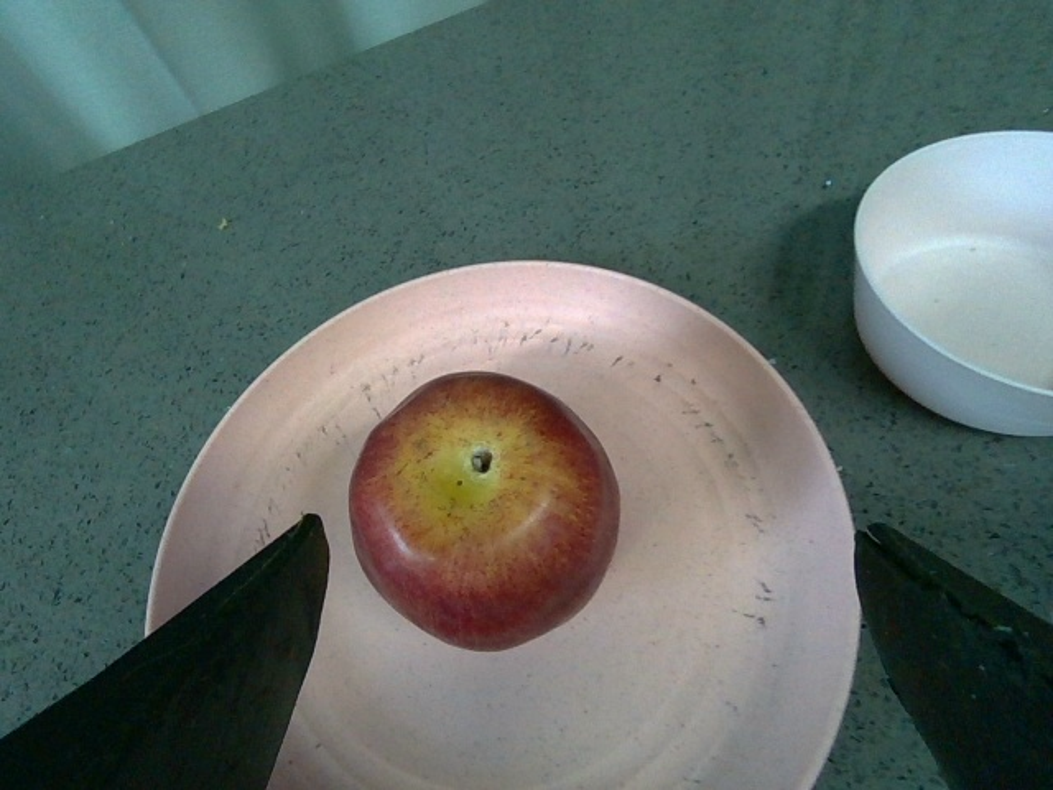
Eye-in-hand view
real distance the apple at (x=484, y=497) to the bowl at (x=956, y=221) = 240 mm
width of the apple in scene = 74 mm
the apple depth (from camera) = 163 mm
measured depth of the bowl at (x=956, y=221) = 270 mm
